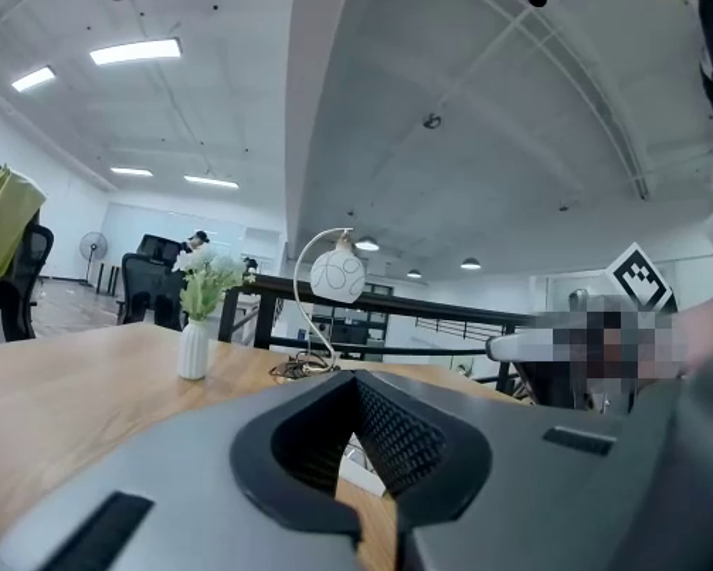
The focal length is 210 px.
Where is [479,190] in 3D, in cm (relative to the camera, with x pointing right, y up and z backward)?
(240.3, 178.9, -356.1)

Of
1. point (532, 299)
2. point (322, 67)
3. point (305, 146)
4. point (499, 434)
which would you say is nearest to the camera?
point (499, 434)

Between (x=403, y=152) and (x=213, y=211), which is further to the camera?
(x=213, y=211)

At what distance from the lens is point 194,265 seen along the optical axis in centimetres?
37.8

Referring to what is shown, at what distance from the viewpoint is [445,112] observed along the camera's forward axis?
209.7 centimetres

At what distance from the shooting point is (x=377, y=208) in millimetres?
4760

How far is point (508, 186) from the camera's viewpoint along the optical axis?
10.713 ft

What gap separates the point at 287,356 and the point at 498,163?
156.47 inches

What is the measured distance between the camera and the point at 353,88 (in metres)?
1.93

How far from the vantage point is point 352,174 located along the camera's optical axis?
3.65 metres

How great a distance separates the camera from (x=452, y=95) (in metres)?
1.84

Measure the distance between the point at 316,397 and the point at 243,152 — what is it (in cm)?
499.6

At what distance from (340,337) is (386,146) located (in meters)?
6.01

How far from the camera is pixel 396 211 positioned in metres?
4.79

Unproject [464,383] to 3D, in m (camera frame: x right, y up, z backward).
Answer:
(0.365, -0.339, -0.666)

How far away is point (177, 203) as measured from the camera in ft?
13.37

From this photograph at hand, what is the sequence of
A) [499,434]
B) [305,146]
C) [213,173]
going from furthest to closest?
[213,173], [305,146], [499,434]

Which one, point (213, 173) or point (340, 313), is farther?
point (340, 313)

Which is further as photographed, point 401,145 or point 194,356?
point 401,145

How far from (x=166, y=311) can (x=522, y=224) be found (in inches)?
253.14

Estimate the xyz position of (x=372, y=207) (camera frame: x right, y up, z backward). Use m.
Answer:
(0.371, 1.812, -4.743)

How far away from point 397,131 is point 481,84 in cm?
126.0

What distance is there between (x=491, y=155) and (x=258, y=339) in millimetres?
3824
